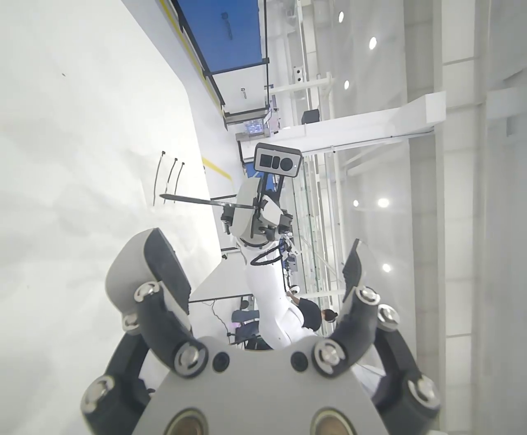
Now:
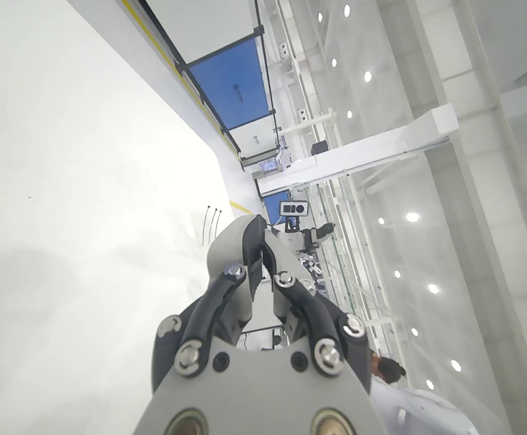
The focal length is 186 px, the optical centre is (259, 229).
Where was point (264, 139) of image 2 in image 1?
[253, 95]
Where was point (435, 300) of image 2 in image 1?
[386, 278]
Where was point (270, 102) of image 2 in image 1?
[264, 50]
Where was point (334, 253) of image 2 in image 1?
[308, 229]
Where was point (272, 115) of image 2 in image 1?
[265, 65]
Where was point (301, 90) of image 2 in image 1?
[301, 43]
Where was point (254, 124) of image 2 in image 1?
[243, 73]
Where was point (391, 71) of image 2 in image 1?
[397, 44]
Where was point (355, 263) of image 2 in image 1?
[325, 239]
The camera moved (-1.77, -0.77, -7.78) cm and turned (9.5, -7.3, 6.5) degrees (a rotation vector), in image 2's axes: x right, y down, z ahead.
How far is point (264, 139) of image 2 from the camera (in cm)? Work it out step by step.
Same point in image 1: (253, 95)
Lens distortion: small
With the camera's turn undone = (253, 95) rotated by (-9.5, 7.3, -6.5) degrees = (264, 137)
Disparity in y = 137 − 139 = -2 px, too small to triangulate
Estimated depth ≈ 354.4 cm
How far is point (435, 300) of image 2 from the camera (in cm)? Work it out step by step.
Same point in image 1: (386, 278)
Lens distortion: small
With the camera's turn undone = (386, 278) rotated by (-9.5, 7.3, -6.5) degrees = (441, 301)
Disparity in x = 441 − 435 = 6 px, too small to triangulate
Estimated depth ≈ 311.1 cm
